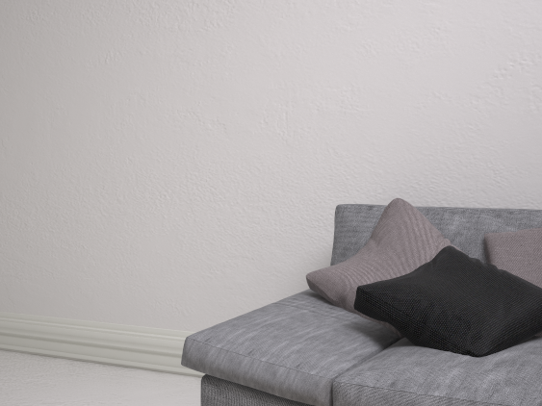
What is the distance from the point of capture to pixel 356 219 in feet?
9.24

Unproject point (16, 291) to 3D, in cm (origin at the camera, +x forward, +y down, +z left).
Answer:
(403, 42, 122)

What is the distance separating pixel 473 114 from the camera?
2.92 m

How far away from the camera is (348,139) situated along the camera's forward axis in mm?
3145

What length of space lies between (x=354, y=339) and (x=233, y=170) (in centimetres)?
129

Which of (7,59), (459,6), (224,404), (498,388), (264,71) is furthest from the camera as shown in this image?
(7,59)

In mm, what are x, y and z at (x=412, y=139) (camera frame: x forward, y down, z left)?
(3030, -223, -494)

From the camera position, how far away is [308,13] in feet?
10.4

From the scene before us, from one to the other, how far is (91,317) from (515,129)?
2024 mm

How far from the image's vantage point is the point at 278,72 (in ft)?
10.7

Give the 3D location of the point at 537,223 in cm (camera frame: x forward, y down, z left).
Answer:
(254, 6, -78)

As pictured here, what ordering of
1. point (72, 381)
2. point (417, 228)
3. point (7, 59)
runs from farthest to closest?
1. point (7, 59)
2. point (72, 381)
3. point (417, 228)

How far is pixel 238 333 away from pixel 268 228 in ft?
3.84

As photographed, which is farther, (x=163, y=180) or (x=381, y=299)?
(x=163, y=180)

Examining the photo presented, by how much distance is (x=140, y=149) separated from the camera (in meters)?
3.60

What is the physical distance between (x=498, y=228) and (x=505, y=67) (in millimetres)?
595

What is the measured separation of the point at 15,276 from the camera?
13.2 ft

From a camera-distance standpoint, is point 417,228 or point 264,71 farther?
point 264,71

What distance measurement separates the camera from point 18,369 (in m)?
3.74

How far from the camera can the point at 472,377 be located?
1909 mm

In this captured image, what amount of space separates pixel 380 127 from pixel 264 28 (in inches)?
23.7

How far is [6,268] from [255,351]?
230 cm

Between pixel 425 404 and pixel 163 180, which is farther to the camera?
pixel 163 180
